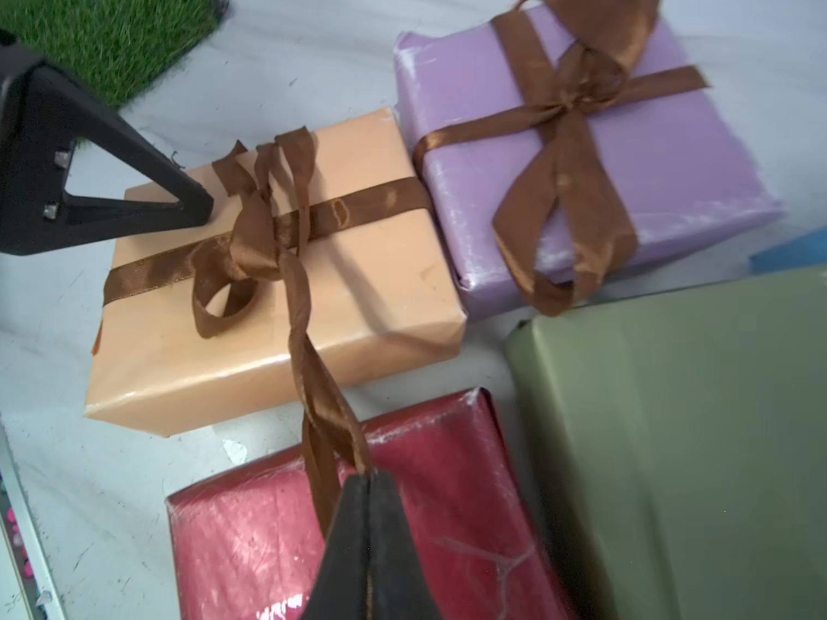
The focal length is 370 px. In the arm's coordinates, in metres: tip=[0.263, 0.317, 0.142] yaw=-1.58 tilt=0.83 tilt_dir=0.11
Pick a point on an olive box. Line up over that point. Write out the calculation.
Olive box: pixel (698, 418)
Going straight down, the gripper lands at: (382, 475)
Offset right in the image ~ 0.122 m
Offset up in the image ~ 0.020 m
Image right, in the arm's axes = (cos(yaw), sin(yaw)) = (cos(-1.58), sin(-1.58)) = (-0.009, -1.000)
Image up, in the arm's axes = (-sin(yaw), cos(yaw)) = (1.000, -0.009)
Move = offset right * image right + offset up * image up = 0.122 * (-0.009, -1.000) + 0.020 * (1.000, -0.009) = (0.019, -0.122) m
Goal = tip + move = (0.263, 0.317) + (0.019, -0.122) = (0.282, 0.195) m
Distance to move = sqrt(0.019**2 + (-0.122)**2) = 0.123 m
Lined up to begin with (within 0.02 m)? 0.123 >= 0.02, so no
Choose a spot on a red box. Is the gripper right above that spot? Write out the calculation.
Red box: pixel (443, 520)
Going straight down, the gripper lands at: (382, 475)
Offset right in the image ~ 0.022 m
Offset up in the image ~ -0.014 m
Image right, in the arm's axes = (cos(yaw), sin(yaw)) = (cos(-1.58), sin(-1.58)) = (-0.009, -1.000)
Image up, in the arm's axes = (-sin(yaw), cos(yaw)) = (1.000, -0.009)
Move = offset right * image right + offset up * image up = 0.022 * (-0.009, -1.000) + (-0.014) * (1.000, -0.009) = (-0.014, -0.022) m
Goal = tip + move = (0.263, 0.317) + (-0.014, -0.022) = (0.249, 0.295) m
Distance to move = sqrt((-0.014)**2 + (-0.022)**2) = 0.026 m
Lined up (within 0.02 m)? 0.026 >= 0.02, so no
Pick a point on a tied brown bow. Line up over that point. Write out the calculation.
Tied brown bow: pixel (569, 99)
Going straight down, the gripper lands at: (382, 475)
Offset right in the image ~ 0.088 m
Offset up in the image ~ 0.148 m
Image right, in the arm's axes = (cos(yaw), sin(yaw)) = (cos(-1.58), sin(-1.58)) = (-0.009, -1.000)
Image up, in the arm's axes = (-sin(yaw), cos(yaw)) = (1.000, -0.009)
Move = offset right * image right + offset up * image up = 0.088 * (-0.009, -1.000) + 0.148 * (1.000, -0.009) = (0.147, -0.089) m
Goal = tip + move = (0.263, 0.317) + (0.147, -0.089) = (0.410, 0.228) m
Distance to move = sqrt(0.147**2 + (-0.089)**2) = 0.172 m
Lined up to begin with (within 0.02 m)? 0.172 >= 0.02, so no
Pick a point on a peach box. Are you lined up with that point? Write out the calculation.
Peach box: pixel (374, 304)
Going straight down, the gripper lands at: (382, 475)
Offset right in the image ~ -0.003 m
Offset up in the image ~ 0.063 m
Image right, in the arm's axes = (cos(yaw), sin(yaw)) = (cos(-1.58), sin(-1.58)) = (-0.009, -1.000)
Image up, in the arm's axes = (-sin(yaw), cos(yaw)) = (1.000, -0.009)
Move = offset right * image right + offset up * image up = -0.003 * (-0.009, -1.000) + 0.063 * (1.000, -0.009) = (0.063, 0.002) m
Goal = tip + move = (0.263, 0.317) + (0.063, 0.002) = (0.326, 0.319) m
Distance to move = sqrt(0.063**2 + 0.002**2) = 0.063 m
Lined up (within 0.02 m)? 0.063 >= 0.02, so no
